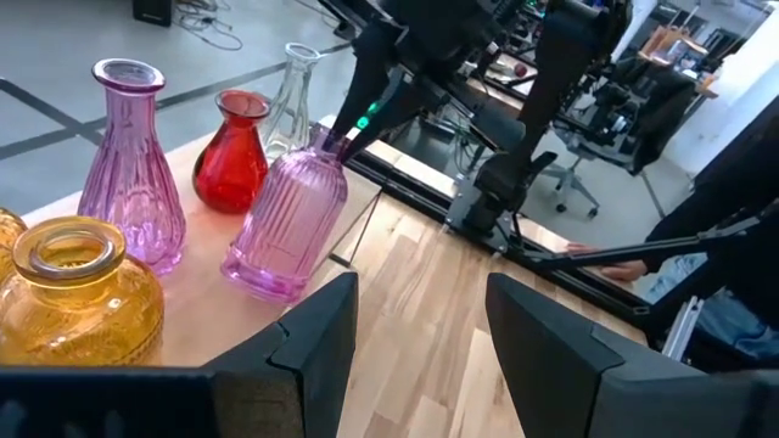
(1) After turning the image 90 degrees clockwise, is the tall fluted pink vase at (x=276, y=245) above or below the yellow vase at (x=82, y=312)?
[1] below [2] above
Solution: [1] below
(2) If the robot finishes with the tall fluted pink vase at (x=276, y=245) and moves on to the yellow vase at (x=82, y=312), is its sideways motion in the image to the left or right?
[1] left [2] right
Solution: [1] left
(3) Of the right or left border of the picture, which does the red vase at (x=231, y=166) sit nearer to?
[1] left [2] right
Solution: [1] left
